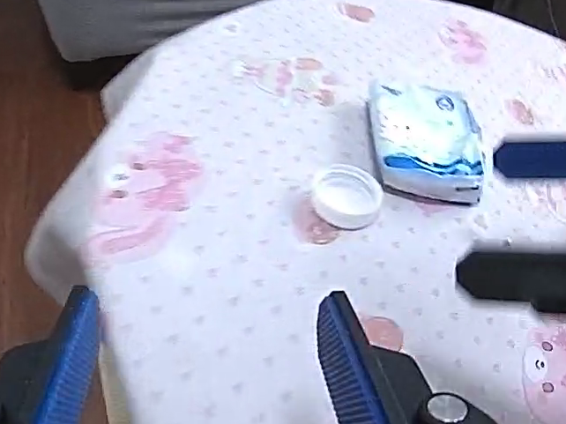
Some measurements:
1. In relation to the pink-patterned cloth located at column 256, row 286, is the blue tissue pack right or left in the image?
right
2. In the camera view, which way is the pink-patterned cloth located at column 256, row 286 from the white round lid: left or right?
left
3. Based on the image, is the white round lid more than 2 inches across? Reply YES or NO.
NO
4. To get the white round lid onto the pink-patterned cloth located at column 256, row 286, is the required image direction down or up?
down
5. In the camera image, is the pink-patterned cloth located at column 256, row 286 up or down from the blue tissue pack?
down
